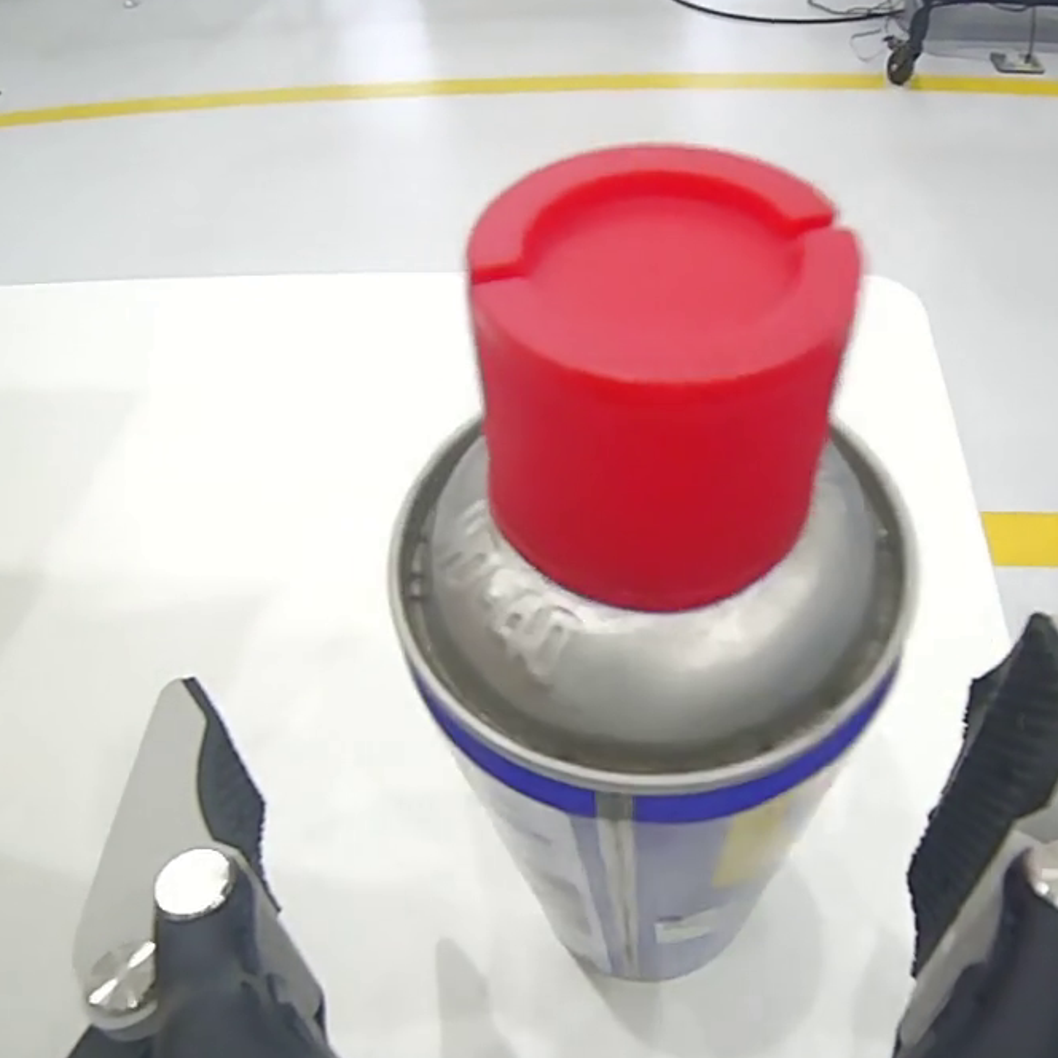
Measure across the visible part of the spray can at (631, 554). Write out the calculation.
Real span ≈ 5.8 cm
Edge pixels: (407, 497), (906, 624)
Span in the image = √((906 - 407)² + (624 - 497)²) = 515 px
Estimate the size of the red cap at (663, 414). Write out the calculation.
Real span ≈ 4.0 cm
Edge pixels: (663, 147), (663, 609)
Span in the image = 609 - 147 = 462 px
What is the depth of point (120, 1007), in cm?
7.4
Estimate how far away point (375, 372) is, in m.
0.342
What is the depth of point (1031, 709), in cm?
8.9
